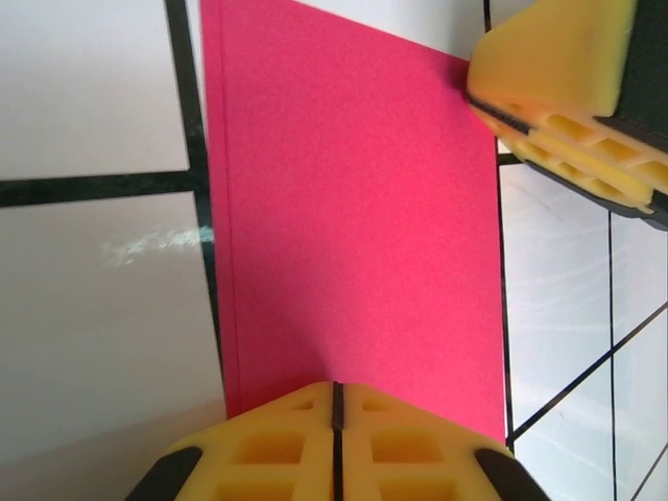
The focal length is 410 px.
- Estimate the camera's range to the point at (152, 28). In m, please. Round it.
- about 0.07 m
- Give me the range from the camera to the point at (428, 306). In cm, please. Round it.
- about 12 cm
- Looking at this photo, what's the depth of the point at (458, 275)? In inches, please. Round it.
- about 5 in
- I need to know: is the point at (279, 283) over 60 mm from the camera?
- yes
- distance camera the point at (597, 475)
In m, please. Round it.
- about 0.20 m
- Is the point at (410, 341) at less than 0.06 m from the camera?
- no
